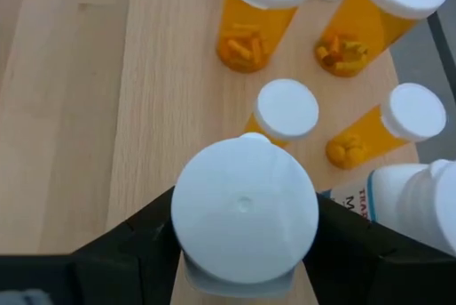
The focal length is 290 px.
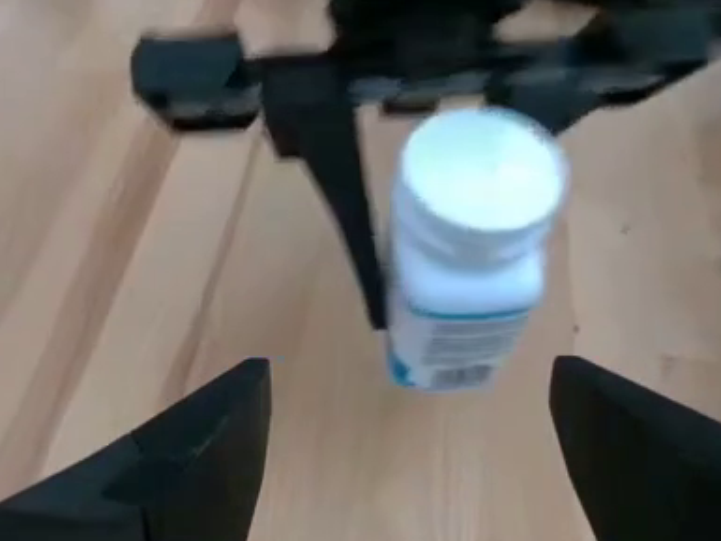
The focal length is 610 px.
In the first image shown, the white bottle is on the right.
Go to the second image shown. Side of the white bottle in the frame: right.
